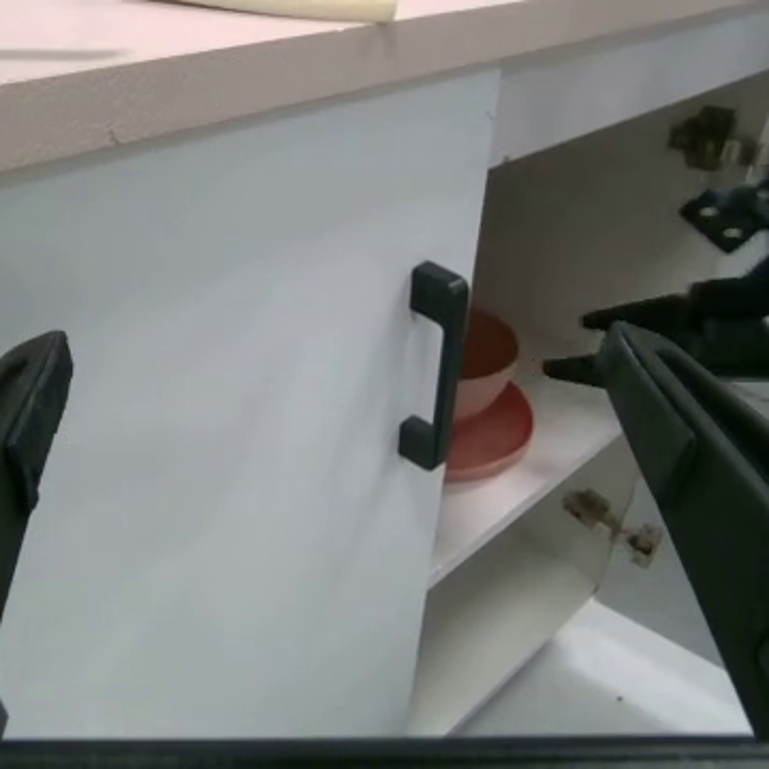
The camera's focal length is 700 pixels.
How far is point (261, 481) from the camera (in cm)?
28.0
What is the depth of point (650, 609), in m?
0.793
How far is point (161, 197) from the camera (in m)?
0.192
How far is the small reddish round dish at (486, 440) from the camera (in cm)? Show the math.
Actual span ≈ 5.2 cm
Opposite edges: (471, 420), (507, 467)
Span in the image = √((507 − 471)² + (467 − 420)²) = 59 px
Depth = focal length × actual span / span in the image = 700 × 5.2 / 59 = 61.7 cm
